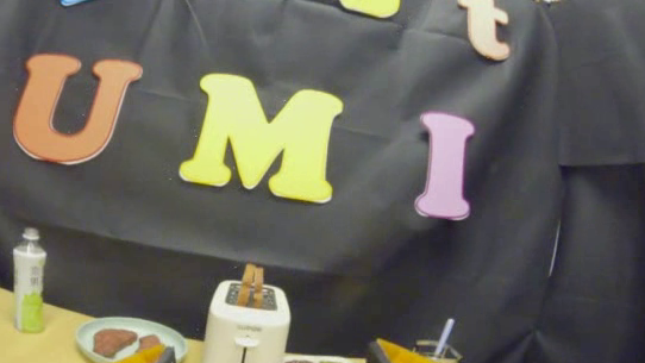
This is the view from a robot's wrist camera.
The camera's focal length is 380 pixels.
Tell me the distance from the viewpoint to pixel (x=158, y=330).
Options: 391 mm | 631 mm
631 mm
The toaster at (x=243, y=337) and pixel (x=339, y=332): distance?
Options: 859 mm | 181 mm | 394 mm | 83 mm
394 mm
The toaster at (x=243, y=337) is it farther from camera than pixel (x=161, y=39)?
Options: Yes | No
No
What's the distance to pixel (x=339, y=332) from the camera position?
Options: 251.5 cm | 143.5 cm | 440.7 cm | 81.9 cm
81.9 cm
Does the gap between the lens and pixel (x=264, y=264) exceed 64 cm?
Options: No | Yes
Yes
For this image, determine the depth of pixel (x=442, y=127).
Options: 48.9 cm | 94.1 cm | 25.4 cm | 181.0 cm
94.1 cm
